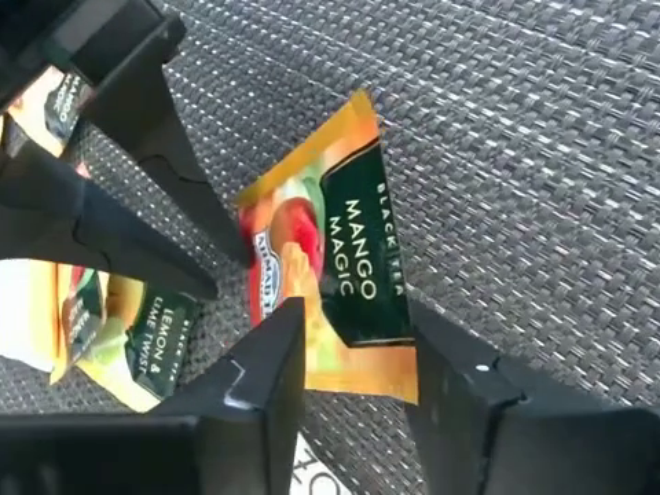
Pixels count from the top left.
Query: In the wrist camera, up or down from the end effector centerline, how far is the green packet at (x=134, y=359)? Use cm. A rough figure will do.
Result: 5 centimetres down.
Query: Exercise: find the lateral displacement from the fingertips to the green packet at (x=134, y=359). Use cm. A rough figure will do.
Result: 8 centimetres left.
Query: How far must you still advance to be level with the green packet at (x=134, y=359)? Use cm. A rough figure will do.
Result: 6 centimetres.
